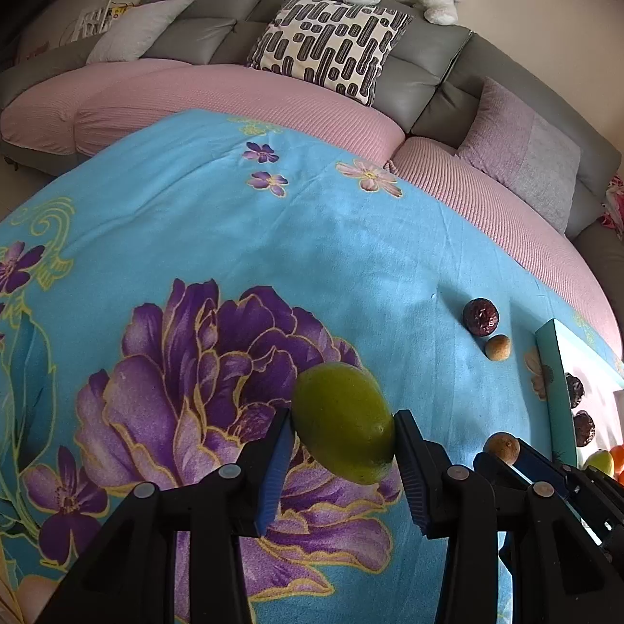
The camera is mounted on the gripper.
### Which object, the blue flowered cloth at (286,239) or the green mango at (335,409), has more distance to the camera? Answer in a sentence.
Measured from the camera, the farther of the blue flowered cloth at (286,239) and the green mango at (335,409) is the blue flowered cloth.

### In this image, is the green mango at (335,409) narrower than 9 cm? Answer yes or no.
yes

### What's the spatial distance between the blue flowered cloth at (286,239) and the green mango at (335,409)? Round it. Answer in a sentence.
The segment joining the blue flowered cloth at (286,239) and the green mango at (335,409) has a length of 0.15 m.

